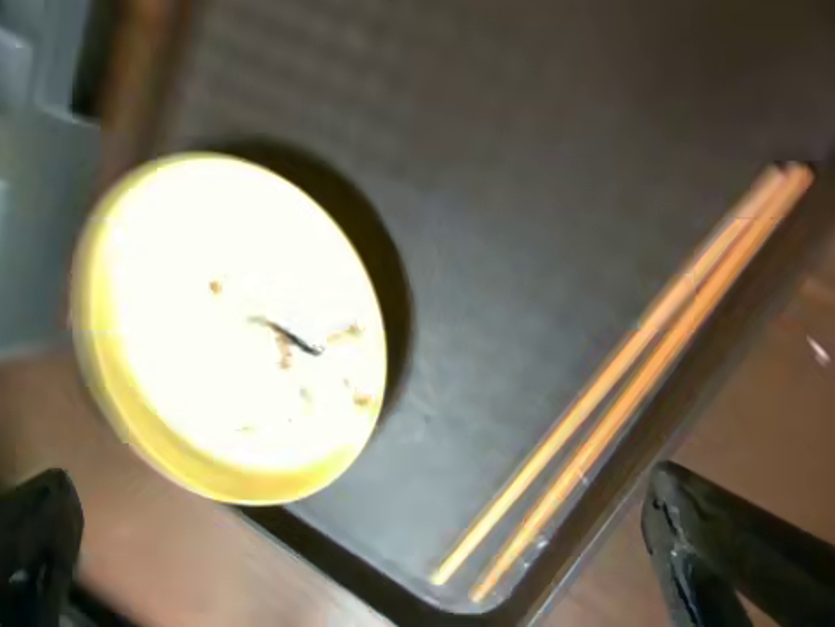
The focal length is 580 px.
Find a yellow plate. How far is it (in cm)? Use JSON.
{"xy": [232, 327], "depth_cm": 31.5}
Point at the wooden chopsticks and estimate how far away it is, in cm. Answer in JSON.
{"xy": [643, 377], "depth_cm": 24.3}
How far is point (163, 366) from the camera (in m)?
0.344
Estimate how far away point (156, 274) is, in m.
0.328
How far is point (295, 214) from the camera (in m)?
0.283
